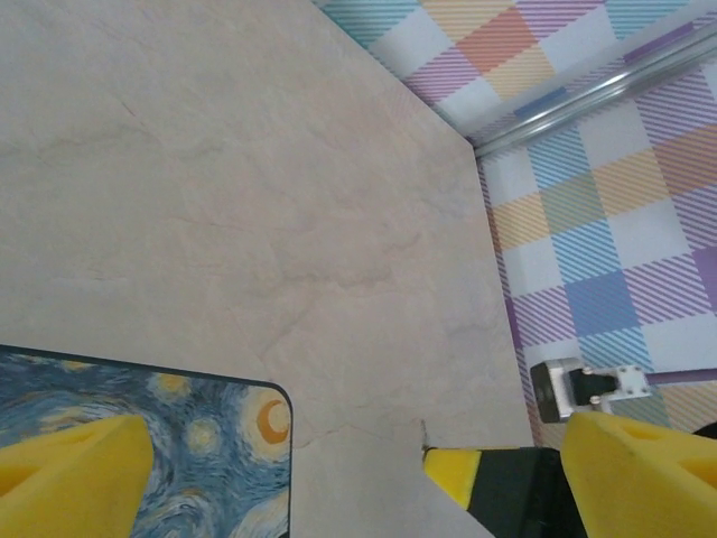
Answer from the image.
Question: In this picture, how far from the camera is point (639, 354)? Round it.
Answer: Approx. 0.64 m

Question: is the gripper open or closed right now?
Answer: open, fingers wide apart

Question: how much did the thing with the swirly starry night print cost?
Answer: can't tell from the photo

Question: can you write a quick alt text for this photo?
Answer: yellow gripper fingers over a beige marbled surface with a starry night print at the lower left and colorful checked fabric on the right.

